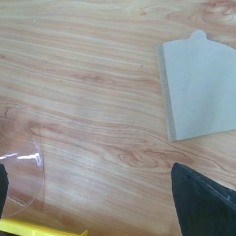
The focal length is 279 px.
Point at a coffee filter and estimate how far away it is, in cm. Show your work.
Position in the image: (219, 91)
Edges: (212, 40), (229, 130)
Size in pixels = √((229 - 212)² + (130 - 40)²) = 92 px
Actual size ≈ 9.6 cm
Depth = focal length · actual size / size in pixels = 279 · 9.6 / 92 = 29.1 cm
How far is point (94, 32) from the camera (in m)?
0.353
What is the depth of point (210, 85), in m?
0.296
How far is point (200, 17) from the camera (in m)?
0.315
